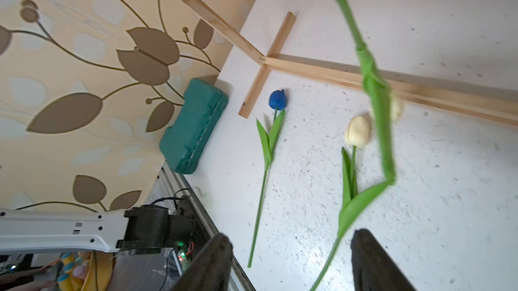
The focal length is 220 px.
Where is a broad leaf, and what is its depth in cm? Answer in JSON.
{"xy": [264, 137], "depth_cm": 45.6}
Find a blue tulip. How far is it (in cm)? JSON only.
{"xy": [276, 98], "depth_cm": 45.7}
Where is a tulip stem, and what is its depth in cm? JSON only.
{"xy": [261, 198], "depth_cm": 42.4}
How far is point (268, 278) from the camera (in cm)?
36.2
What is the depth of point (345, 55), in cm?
40.7
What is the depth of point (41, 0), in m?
0.47
